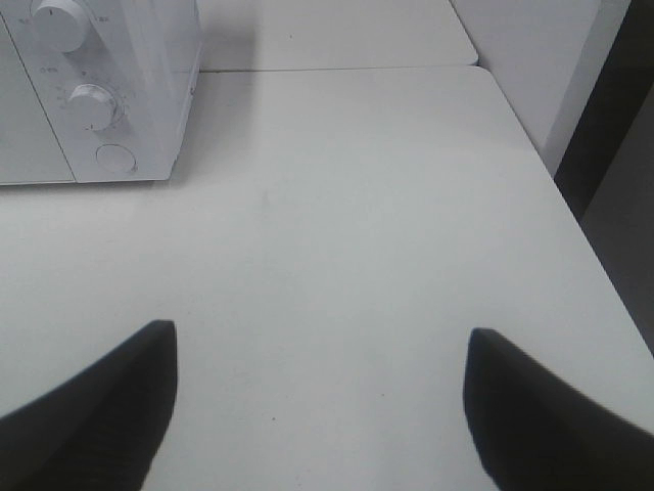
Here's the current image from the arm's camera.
<question>Which is nearer to the camera, would you say: the spot at (x=389, y=422) or the spot at (x=524, y=47)?</question>
<answer>The spot at (x=389, y=422).</answer>
<question>Report the depth value at the spot at (x=512, y=354). A rough figure will do. Say it as you would aloud.</question>
<answer>One hundred five millimetres.</answer>
<question>How far is the spot at (x=578, y=328) from me, looking through this camera? A rough figure will do. Say it as you would aloud.</question>
<answer>Four hundred twelve millimetres.</answer>
<question>Which one is more distant from the lens: the spot at (x=341, y=197) or the spot at (x=416, y=287)?</question>
<answer>The spot at (x=341, y=197).</answer>
<question>Guess how far the spot at (x=194, y=19) is from the lens. A rough figure will do. Say it as you would aloud.</question>
<answer>Six hundred sixty-eight millimetres.</answer>
<question>Based on this photo, what's the distance between the spot at (x=524, y=47) and the spot at (x=512, y=354)? A rough figure will do. Say it as you would aloud.</question>
<answer>Five hundred ninety-three millimetres.</answer>
